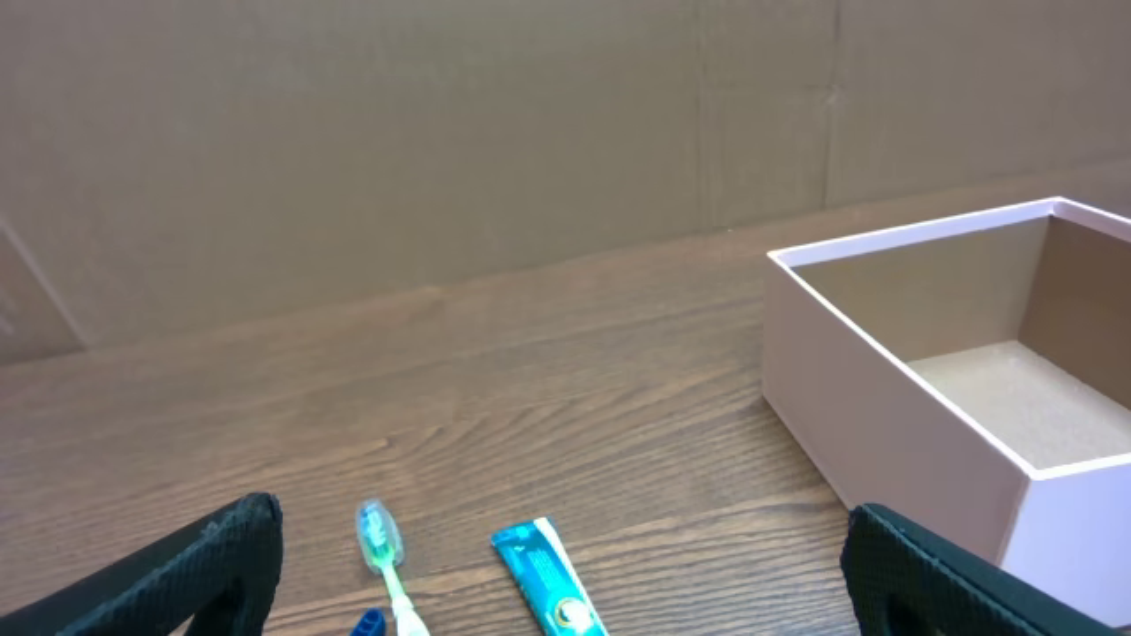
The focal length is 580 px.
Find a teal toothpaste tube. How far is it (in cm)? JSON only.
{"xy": [527, 545], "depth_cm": 29.0}
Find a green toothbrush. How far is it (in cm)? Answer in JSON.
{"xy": [379, 537], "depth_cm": 29.7}
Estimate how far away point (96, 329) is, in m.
0.580
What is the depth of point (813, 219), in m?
0.622
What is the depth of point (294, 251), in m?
0.570
